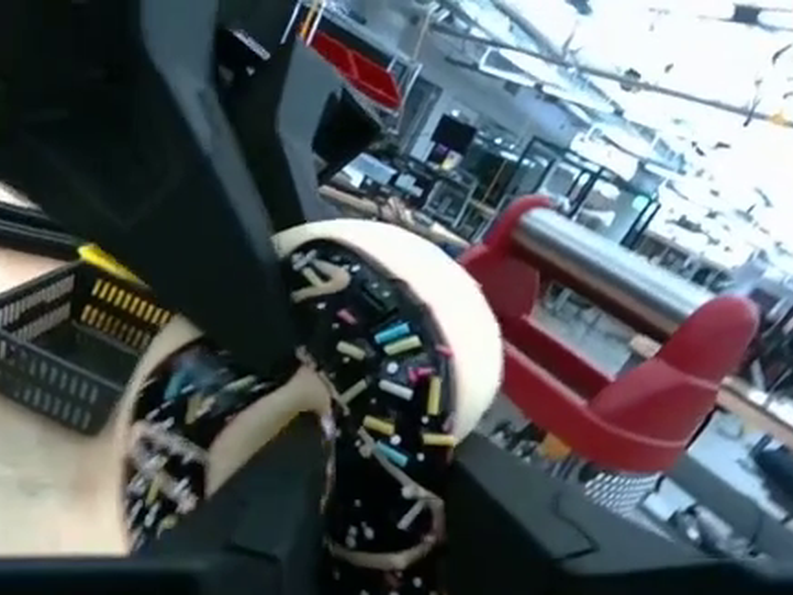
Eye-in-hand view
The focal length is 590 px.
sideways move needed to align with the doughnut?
right by 0.2 cm
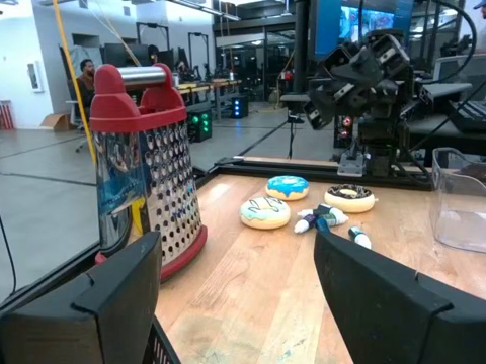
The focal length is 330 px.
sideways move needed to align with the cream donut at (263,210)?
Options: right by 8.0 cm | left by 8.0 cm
right by 8.0 cm
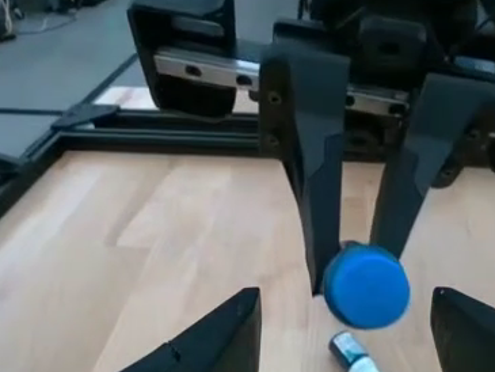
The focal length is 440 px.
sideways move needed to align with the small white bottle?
right by 1.9 cm
